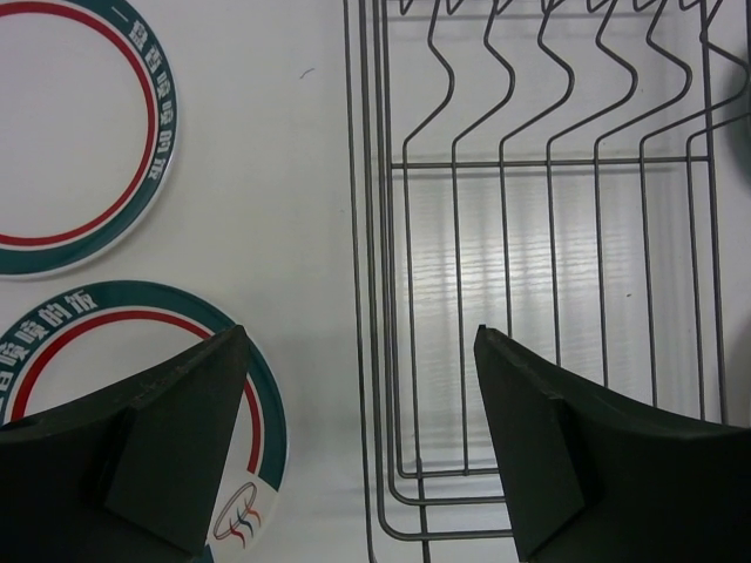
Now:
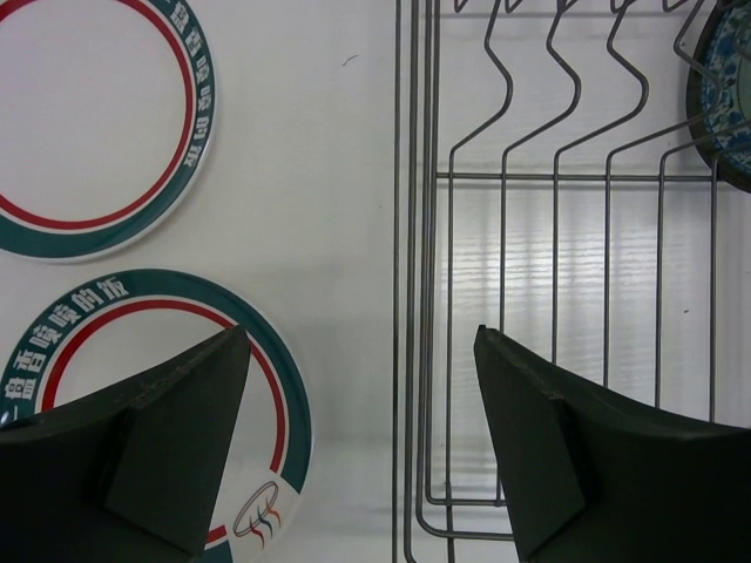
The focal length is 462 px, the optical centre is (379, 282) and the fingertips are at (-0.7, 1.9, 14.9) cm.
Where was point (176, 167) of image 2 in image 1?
[140, 180]
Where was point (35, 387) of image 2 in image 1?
[3, 406]
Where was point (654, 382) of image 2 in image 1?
[602, 363]
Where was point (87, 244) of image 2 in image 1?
[51, 259]
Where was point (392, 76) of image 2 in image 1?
[343, 74]
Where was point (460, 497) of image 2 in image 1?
[430, 471]
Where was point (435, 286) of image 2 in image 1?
[397, 282]
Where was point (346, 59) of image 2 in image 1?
[303, 72]
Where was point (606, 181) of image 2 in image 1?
[547, 166]
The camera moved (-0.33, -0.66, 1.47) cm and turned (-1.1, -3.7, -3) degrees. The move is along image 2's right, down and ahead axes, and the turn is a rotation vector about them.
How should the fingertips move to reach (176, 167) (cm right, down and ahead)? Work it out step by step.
Match in image 1: (140, 180)
Lens distortion: small
Without the rotation = (140, 180) rotated by (1.1, 3.7, 3) degrees = (181, 163)
Disparity in x = 181 − 176 = 5 px, too small to triangulate
Estimated depth ≈ 28.8 cm
Right of the camera = (x − centre x) × depth ÷ focal length = (176 − 379) × 28.8 ÷ 462 = -12.7 cm
Down from the camera = (y − centre y) × depth ÷ focal length = (167 − 282) × 28.8 ÷ 462 = -7.2 cm
From the fingertips = (right, down, depth) − fingertips = (-12.7, -7.2, 28.8) − (-0.7, 1.9, 14.9) = (-12.0, -9.1, 13.9) cm
Between the fingers? no
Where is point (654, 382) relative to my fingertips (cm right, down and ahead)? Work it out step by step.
Match in image 1: (602, 363)
Lens distortion: small
Without the rotation = (602, 363) rotated by (1.1, 3.7, 3) degrees = (635, 369)
Disparity in x = 635 − 654 = -19 px
Pixels from centre = 635 − 379 = 256 px
Depth = (focal length × move right − pixels from centre × move ahead) ÷ disparity = (462 × (-0.33) − 256 × 1.47) ÷ (-19) = (-152.46 − 376.32) ÷ (-19) = -528.78 ÷ (-19) = 27.8 cm
Right of the camera ≈ 16.7 cm
Down from the camera ≈ 6.1 cm
From the fingertips = (right, down, depth) − fingertips = (16.7, 6.1, 27.8) − (-0.7, 1.9, 14.9) = (17.4, 4.2, 12.9) cm
Between the fingers? no
